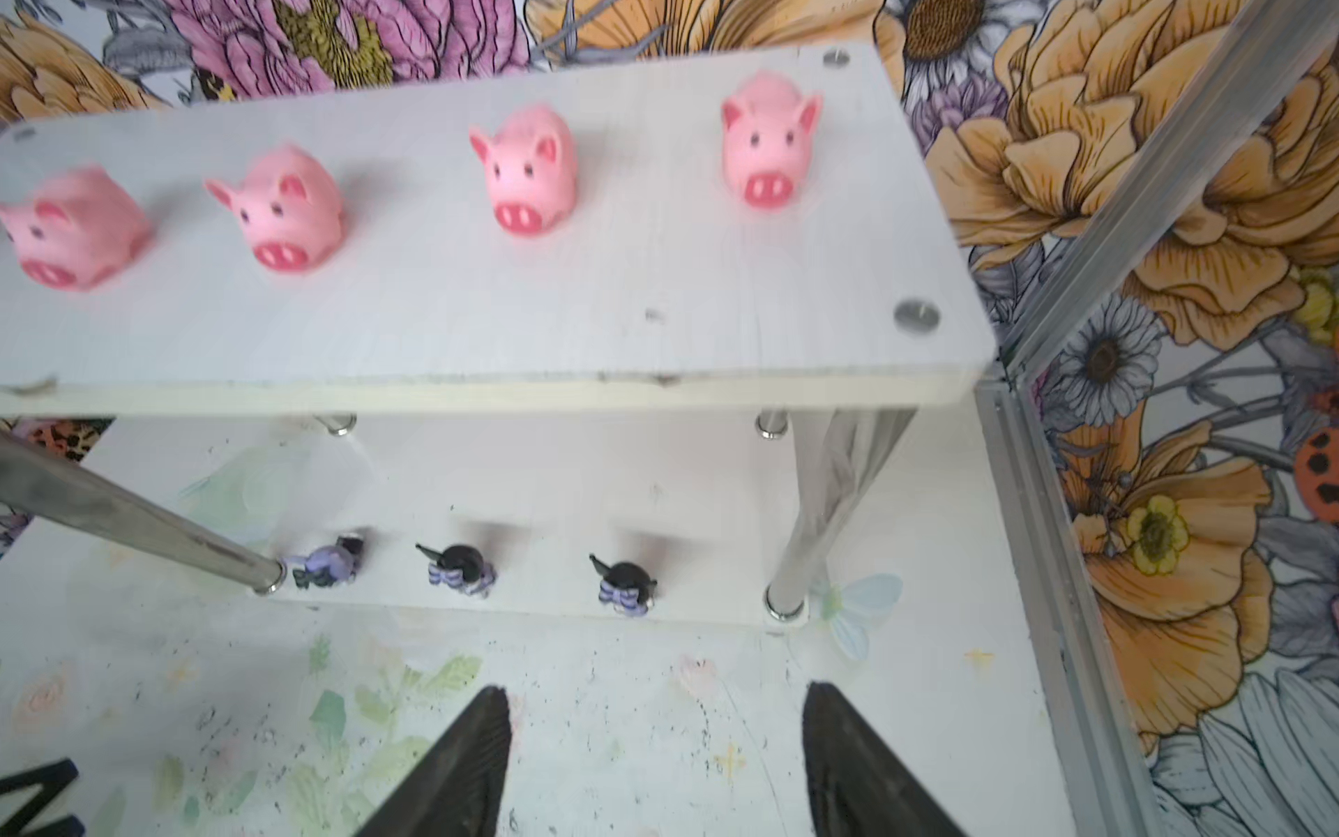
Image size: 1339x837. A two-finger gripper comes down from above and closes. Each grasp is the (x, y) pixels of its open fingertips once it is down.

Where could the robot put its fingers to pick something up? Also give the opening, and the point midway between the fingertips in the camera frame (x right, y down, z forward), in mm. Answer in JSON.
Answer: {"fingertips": [[442, 605], [469, 536]], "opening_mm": 54, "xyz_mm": [-165, 98, 385]}

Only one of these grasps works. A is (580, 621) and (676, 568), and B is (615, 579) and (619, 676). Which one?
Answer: A

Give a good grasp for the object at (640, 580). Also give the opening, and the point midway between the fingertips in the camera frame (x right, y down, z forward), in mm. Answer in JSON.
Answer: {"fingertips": [[622, 628], [630, 555]], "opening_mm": 51, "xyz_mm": [-23, 106, 358]}

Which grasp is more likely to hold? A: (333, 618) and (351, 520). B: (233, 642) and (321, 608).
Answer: A

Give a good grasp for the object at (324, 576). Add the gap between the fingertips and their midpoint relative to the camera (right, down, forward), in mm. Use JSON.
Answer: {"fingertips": [[333, 617], [343, 522]], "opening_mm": 83, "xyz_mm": [-283, 104, 416]}

